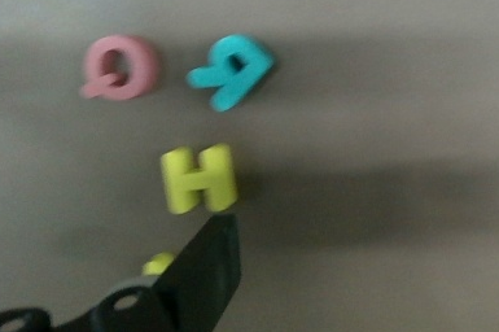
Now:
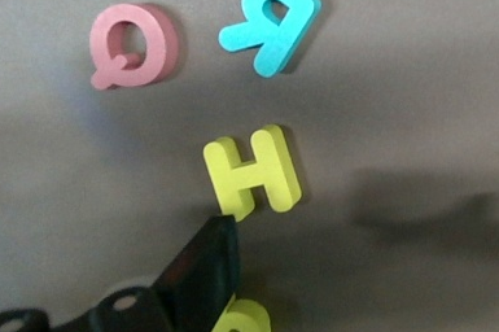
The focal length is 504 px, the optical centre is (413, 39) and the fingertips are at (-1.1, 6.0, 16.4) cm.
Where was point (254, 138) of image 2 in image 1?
[204, 153]
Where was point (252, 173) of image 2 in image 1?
[198, 179]
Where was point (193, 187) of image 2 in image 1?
[151, 181]
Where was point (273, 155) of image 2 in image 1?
[219, 167]
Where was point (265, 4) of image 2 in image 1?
[228, 57]
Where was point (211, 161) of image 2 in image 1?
[166, 166]
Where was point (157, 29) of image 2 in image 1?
[141, 58]
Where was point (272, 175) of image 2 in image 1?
[215, 182]
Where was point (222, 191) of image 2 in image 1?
[171, 189]
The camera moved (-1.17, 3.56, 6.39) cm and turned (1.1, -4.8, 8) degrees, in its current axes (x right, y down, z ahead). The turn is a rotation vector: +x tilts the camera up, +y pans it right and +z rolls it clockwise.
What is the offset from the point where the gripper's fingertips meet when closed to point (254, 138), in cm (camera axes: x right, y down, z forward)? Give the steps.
Same point in image 1: (204, 153)
Lens distortion: small
With the camera's turn undone = (204, 153) rotated by (-1.1, 4.8, -8) degrees = (269, 184)
Parallax in y = 184 − 138 = 46 px
Pixels from centre = 184 − 39 = 145 px
Depth = (focal length × move down − pixels from centre × move ahead) ÷ parallax = (504 × 3.56 − 145 × 6.39) ÷ 46 = (1794.24 − 926.55) ÷ 46 = 867.69 ÷ 46 = 18.9 cm
Right of the camera = (x − centre x) × depth ÷ focal length = (254 − 413) × 18.9 ÷ 504 = -6.0 cm
Down from the camera = (y − centre y) × depth ÷ focal length = (138 − 39) × 18.9 ÷ 504 = 3.7 cm
Offset = (right, down, depth) − fingertips = (-6.0, 3.7, 18.9) − (-1.1, 6.0, 16.4) = (-4.9, -2.3, 2.5) cm
Between the fingers? no
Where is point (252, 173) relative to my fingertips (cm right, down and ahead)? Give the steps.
Same point in image 1: (198, 179)
Lens distortion: small
With the camera's turn undone = (198, 179) rotated by (-1.1, 4.8, -8) degrees = (266, 210)
Parallax in y = 210 − 173 = 37 px
Pixels from centre = 210 − 39 = 171 px
Depth = (focal length × move down − pixels from centre × move ahead) ÷ parallax = (504 × 3.56 − 171 × 6.39) ÷ 37 = (1794.24 − 1092.69) ÷ 37 = 701.55 ÷ 37 = 19.0 cm
Right of the camera = (x − centre x) × depth ÷ focal length = (252 − 413) × 19.0 ÷ 504 = -6.1 cm
Down from the camera = (y − centre y) × depth ÷ focal length = (173 − 39) × 19.0 ÷ 504 = 5.1 cm
Offset = (right, down, depth) − fingertips = (-6.1, 5.1, 19.0) − (-1.1, 6.0, 16.4) = (-5.0, -0.9, 2.6) cm
Between the fingers? no
